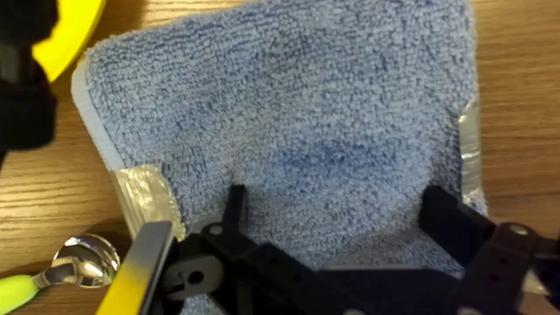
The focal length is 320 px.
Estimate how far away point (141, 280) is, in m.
0.09
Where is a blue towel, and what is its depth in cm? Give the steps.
Location: (298, 105)
Edge pixels: (92, 137), (458, 137)
Apparent span = 458 − 92 = 366 px
Physical span ≈ 17.9 cm
Depth = focal length × physical span / apparent span = 320 × 17.9 / 366 = 15.7 cm
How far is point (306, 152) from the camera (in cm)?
15.9
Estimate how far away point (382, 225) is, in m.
0.17
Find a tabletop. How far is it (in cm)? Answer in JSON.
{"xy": [521, 110], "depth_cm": 17.3}
